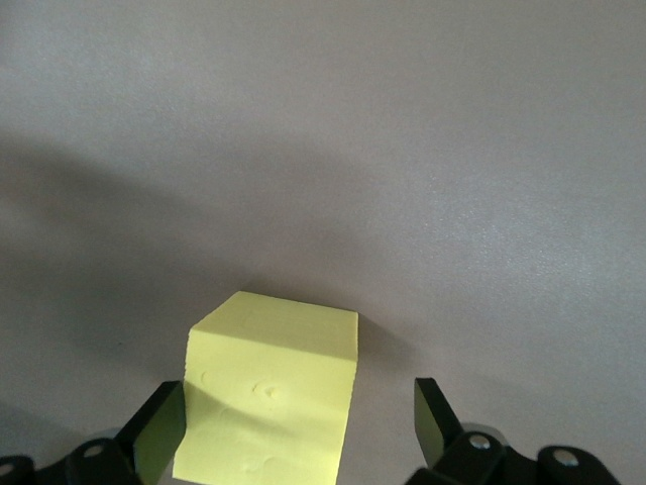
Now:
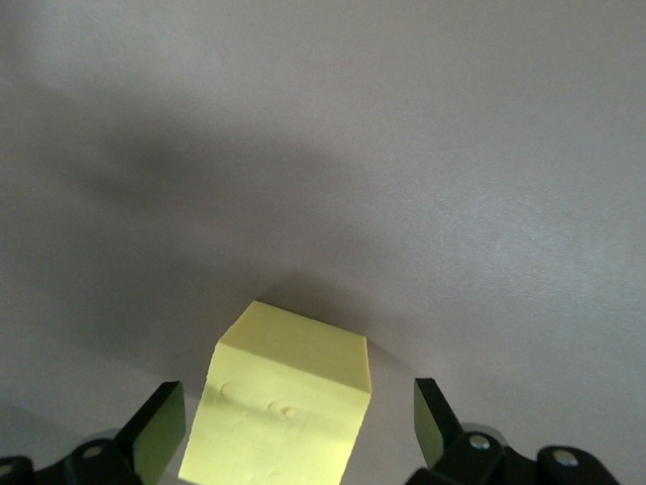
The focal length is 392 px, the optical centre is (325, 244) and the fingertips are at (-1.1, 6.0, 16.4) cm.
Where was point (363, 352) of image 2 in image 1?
[353, 325]
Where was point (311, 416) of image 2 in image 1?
[297, 395]
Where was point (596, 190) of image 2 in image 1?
[594, 166]
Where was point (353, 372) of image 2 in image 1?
[340, 343]
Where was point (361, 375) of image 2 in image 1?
[348, 346]
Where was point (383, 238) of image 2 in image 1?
[378, 232]
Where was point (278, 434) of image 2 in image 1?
[266, 419]
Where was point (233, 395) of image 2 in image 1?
[215, 382]
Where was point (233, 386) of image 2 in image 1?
[214, 372]
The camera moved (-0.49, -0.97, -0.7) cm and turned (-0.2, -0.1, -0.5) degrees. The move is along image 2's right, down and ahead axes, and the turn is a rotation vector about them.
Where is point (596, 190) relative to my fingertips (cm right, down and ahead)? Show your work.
Match in image 1: (594, 166)
Lens distortion: small
With the camera's turn undone = (594, 166) rotated by (0.2, 0.1, 0.5) degrees = (596, 167)
Disparity in y = 167 - 190 = -23 px
Pixels from centre = 167 - 244 = -77 px
Depth = (focal length · move down - pixels from centre · move ahead) / disparity = (392 · (-0.97) - (-77) · (-0.7)) / (-23) = (-380.24 - 53.9) / (-23) = -434.14 / (-23) = 18.9 cm
Right of the camera = (x - centre x) · depth / focal length = (596 - 325) · 18.9 / 392 = 13.1 cm
Down from the camera = (y - centre y) · depth / focal length = (190 - 244) · 18.9 / 392 = -2.6 cm
Offset = (right, down, depth) - fingertips = (13.1, -2.6, 18.9) - (-1.1, 6.0, 16.4) = (14.2, -8.6, 2.5) cm
Between the fingers? no
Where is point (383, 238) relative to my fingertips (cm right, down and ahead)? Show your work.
Match in image 1: (378, 232)
Lens distortion: small
With the camera's turn undone = (378, 232) rotated by (0.2, 0.1, 0.5) degrees = (379, 231)
Disparity in y = 231 - 238 = -7 px, too small to triangulate
Depth by eye ≈ 19.7 cm
Right of the camera = (x - centre x) · depth / focal length = (383 - 325) · 19.7 / 392 = 2.9 cm
Down from the camera = (y - centre y) · depth / focal length = (238 - 244) · 19.7 / 392 = -0.3 cm
Offset = (right, down, depth) - fingertips = (2.9, -0.3, 19.7) - (-1.1, 6.0, 16.4) = (4.0, -6.3, 3.3) cm
Between the fingers? no
